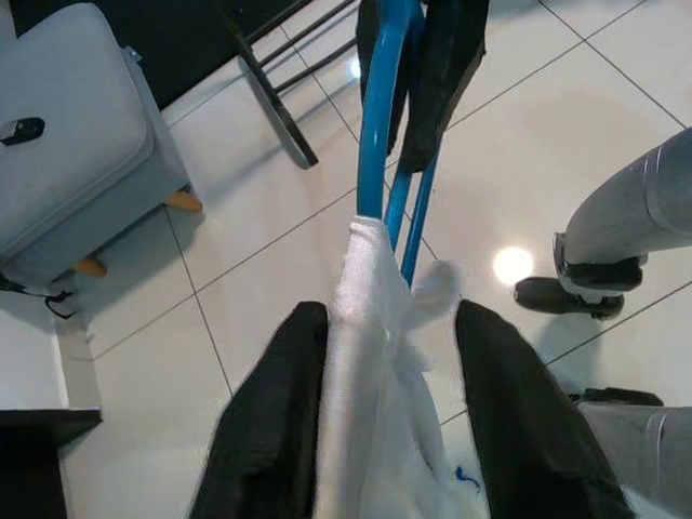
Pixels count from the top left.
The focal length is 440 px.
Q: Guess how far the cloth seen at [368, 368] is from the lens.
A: 8.1 centimeters
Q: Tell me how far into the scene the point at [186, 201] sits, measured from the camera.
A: 109.8 centimeters
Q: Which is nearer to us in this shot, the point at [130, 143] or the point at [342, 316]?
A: the point at [342, 316]
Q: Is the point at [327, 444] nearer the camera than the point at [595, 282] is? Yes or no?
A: yes
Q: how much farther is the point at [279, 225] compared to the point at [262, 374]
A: 99.8 centimeters
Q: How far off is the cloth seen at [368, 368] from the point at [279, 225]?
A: 101.1 centimeters
